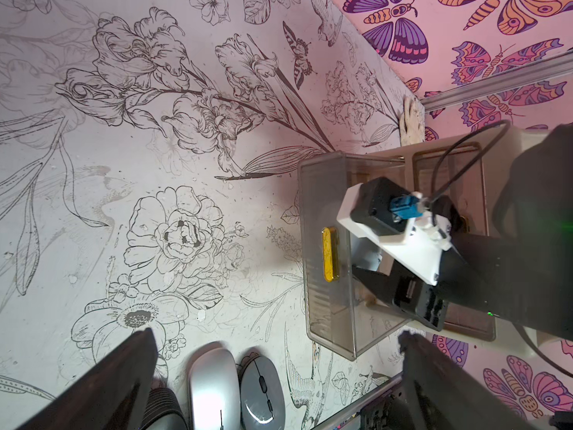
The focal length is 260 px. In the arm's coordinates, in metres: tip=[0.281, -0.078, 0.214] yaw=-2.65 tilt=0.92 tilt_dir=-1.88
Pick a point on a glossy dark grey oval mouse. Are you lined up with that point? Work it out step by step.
Glossy dark grey oval mouse: at (261, 392)
Spot straight below the gripper: (130, 279)
Error right in the image ≈ 0.142 m
Error up in the image ≈ -0.136 m
Image right, in the arm's axes = (cos(yaw), sin(yaw)) = (cos(-2.65), sin(-2.65)) = (-0.882, -0.472)
Image up, in the arm's axes = (-sin(yaw), cos(yaw)) = (0.472, -0.882)
Move = error right · image right + error up · image up = 0.142 · (-0.882, -0.472) + (-0.136) · (0.472, -0.882) = (-0.189, 0.053) m
Goal = tip + move = (0.281, -0.078) + (-0.189, 0.053) = (0.092, -0.025) m
Distance to move = √((-0.189)² + 0.053²) = 0.196 m
Lined up (within 0.02 m)? 0.196 ≥ 0.02, so no
